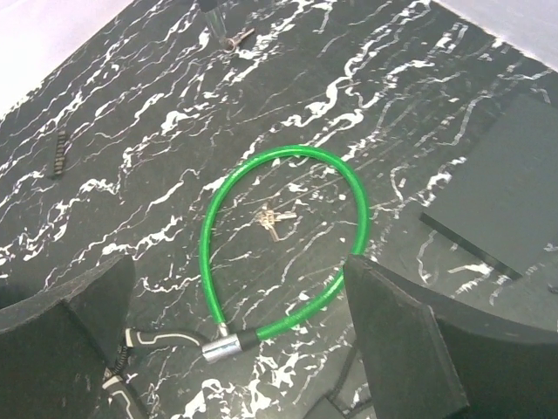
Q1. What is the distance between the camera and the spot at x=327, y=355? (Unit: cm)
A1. 38.0 cm.

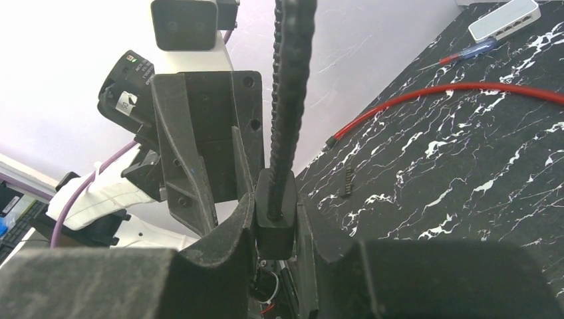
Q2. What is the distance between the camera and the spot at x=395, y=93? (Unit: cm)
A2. 70.4 cm.

